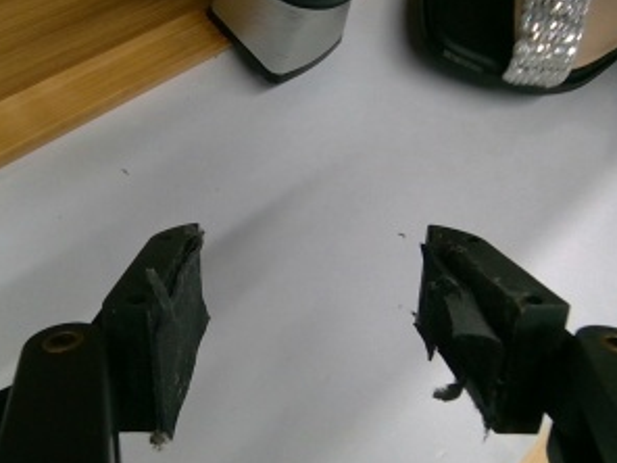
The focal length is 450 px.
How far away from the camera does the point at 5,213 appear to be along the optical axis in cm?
17.0

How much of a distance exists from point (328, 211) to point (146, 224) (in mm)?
83

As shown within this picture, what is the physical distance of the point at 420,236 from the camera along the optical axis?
0.228 metres

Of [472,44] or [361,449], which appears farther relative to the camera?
[472,44]

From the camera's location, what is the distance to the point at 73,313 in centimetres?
16.8

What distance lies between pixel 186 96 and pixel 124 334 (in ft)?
0.530

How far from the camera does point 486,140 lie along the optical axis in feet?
0.850

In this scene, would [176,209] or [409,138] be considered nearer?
[176,209]

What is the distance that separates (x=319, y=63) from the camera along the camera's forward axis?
23.8cm

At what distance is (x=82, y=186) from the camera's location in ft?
0.597

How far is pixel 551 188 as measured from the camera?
0.265 m

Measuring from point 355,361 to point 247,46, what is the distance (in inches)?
5.93

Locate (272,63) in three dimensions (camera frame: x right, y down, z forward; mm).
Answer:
(-17, -77, 207)

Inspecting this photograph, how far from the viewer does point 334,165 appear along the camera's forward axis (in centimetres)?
22.4

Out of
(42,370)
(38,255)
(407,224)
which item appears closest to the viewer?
(42,370)

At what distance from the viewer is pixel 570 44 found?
244 millimetres

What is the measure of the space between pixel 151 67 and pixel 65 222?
7.8 cm

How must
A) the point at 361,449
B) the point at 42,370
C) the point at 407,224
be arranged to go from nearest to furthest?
the point at 42,370 → the point at 361,449 → the point at 407,224

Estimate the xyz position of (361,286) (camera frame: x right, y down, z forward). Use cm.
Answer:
(2.4, 2.5, 21.1)

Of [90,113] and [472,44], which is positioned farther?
[472,44]

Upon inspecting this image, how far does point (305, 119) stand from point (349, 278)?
81 mm

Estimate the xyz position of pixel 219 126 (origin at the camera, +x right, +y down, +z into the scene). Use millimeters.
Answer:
(-42, -49, 209)

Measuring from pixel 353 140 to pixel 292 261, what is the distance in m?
0.072
